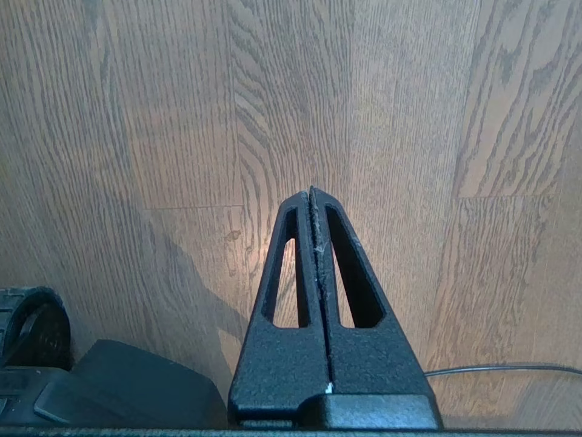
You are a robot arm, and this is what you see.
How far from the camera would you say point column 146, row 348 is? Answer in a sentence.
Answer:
Measured from the camera, point column 146, row 348 is 21.9 inches away.
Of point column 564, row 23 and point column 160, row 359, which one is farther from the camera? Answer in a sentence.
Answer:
Between point column 160, row 359 and point column 564, row 23, the object deeper in the scene is point column 160, row 359.
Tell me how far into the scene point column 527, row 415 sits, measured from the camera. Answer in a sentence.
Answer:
In this image, the depth of point column 527, row 415 is roughly 24.5 inches.
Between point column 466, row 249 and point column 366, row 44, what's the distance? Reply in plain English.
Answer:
Straight-line distance, point column 466, row 249 to point column 366, row 44: 10.9 inches.
